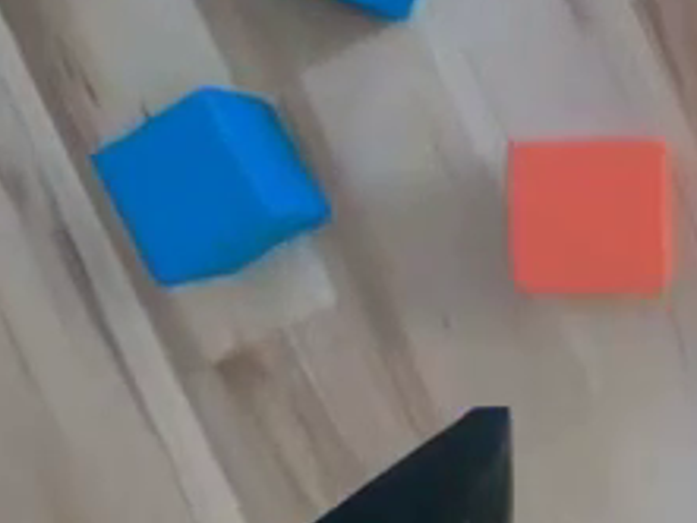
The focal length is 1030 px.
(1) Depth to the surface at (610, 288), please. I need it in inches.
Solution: Approx. 7.4 in
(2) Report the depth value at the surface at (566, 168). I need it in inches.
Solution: Approx. 7.5 in
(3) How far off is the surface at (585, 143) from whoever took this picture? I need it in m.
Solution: Approx. 0.189 m
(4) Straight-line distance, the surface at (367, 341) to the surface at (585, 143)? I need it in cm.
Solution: Approx. 7.6 cm
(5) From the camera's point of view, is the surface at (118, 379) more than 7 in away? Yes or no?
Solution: Yes
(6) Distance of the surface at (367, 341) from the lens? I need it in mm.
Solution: Approx. 240 mm
